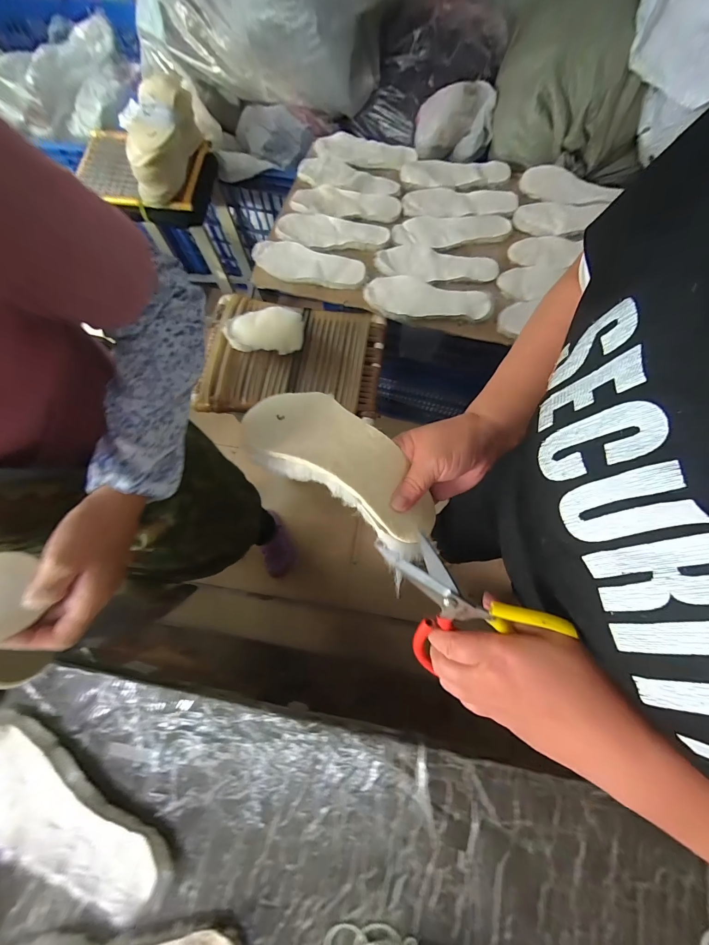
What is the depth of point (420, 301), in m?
0.742
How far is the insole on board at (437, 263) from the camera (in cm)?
77.4
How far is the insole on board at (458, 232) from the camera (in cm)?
80.3
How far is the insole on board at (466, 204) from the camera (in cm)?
82.4
